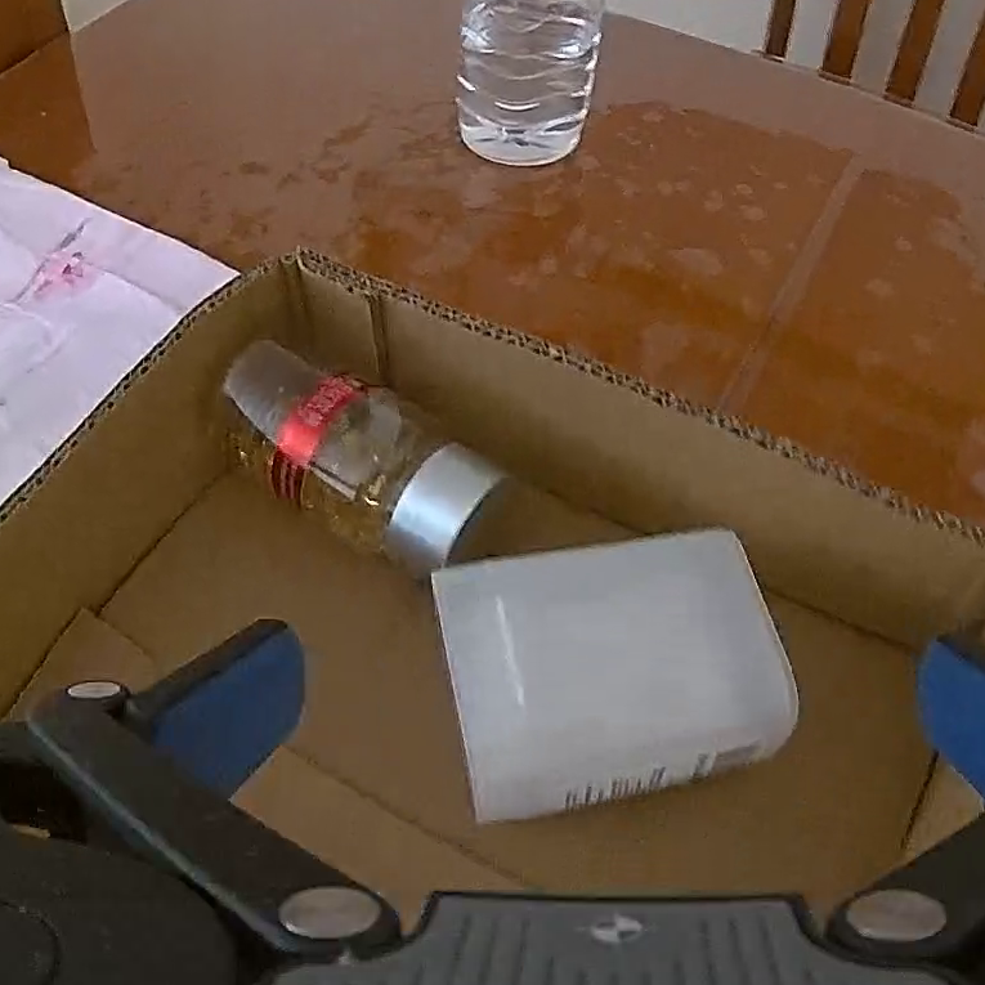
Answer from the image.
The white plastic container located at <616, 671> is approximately 8.1 cm in width.
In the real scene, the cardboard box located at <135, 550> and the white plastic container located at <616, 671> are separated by 15.8 cm, point to point.
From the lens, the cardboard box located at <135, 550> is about 27.2 cm away.
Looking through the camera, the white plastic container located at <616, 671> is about 22.5 cm away.
